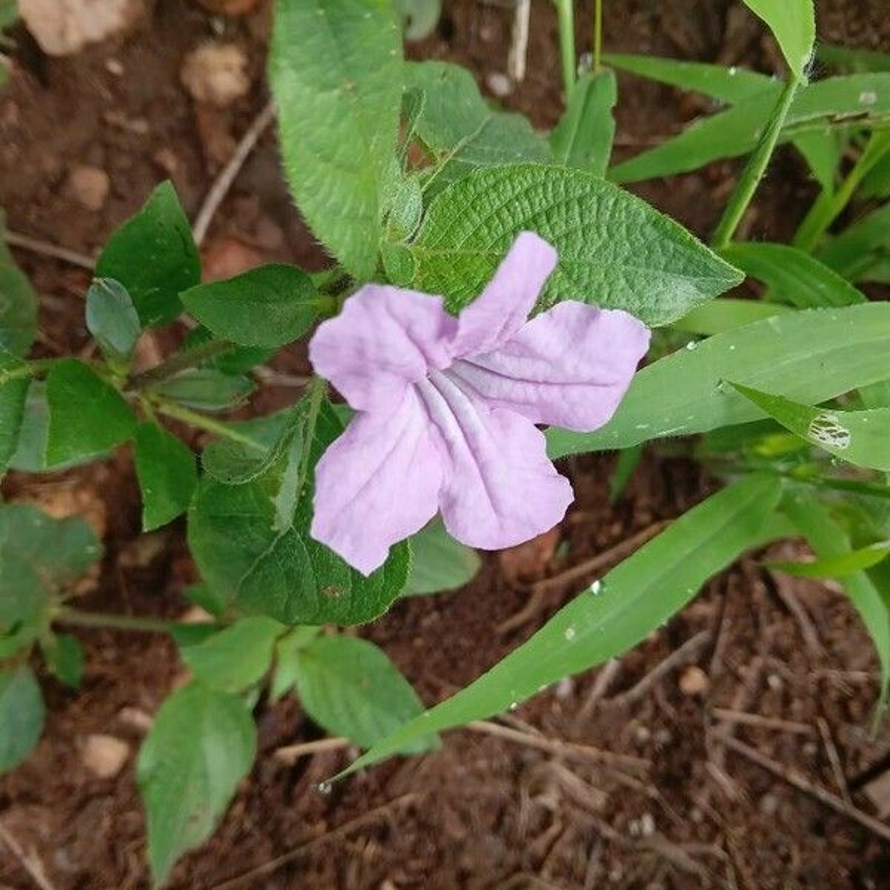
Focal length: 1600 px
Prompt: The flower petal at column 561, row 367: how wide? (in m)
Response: 0.013 m

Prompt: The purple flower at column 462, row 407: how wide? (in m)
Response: 0.040 m

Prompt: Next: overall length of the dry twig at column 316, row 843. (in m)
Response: 0.038 m

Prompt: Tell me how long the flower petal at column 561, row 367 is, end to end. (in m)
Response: 0.020 m

